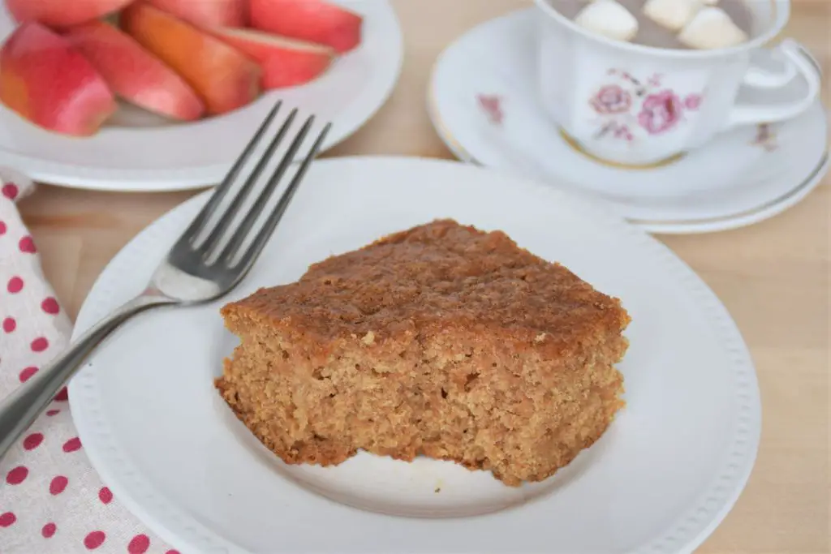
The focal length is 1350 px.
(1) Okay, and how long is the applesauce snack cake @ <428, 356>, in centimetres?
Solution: About 9.4 centimetres
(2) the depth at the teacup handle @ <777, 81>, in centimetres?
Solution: About 40.3 centimetres
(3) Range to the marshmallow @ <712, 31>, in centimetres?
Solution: About 38.2 centimetres
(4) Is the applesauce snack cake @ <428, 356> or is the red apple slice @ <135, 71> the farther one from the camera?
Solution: The red apple slice
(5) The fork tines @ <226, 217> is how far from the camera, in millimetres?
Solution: About 354 millimetres
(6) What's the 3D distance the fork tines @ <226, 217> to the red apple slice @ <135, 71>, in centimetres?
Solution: About 7.5 centimetres
